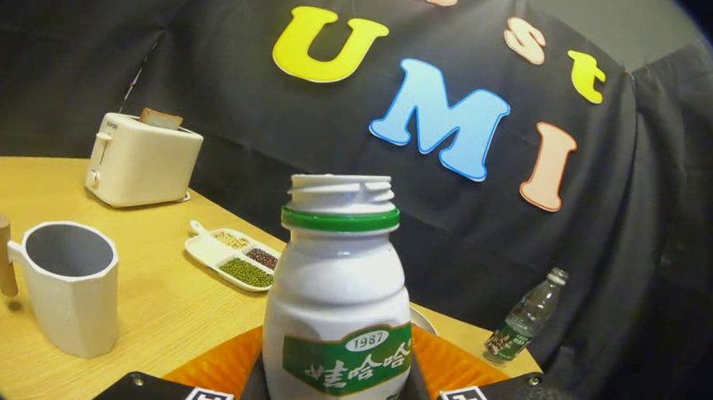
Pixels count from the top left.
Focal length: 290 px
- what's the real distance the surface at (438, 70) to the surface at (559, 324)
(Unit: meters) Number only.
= 0.966
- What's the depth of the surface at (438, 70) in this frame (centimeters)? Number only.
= 68.6
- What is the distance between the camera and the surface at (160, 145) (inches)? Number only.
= 15.9
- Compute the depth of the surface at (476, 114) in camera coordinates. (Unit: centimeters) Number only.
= 69.1
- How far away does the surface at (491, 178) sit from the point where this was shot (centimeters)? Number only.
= 70.3
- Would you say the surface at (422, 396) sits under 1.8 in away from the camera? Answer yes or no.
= no
